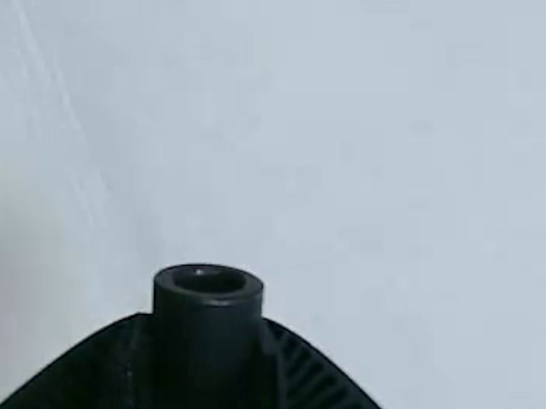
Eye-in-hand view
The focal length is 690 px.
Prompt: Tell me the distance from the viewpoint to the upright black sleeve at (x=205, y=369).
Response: 4.9 inches

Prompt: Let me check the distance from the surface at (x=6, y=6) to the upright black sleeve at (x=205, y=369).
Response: 7.5 inches

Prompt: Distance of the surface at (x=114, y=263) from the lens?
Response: 9.9 inches

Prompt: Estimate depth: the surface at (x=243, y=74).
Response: 10.1 inches

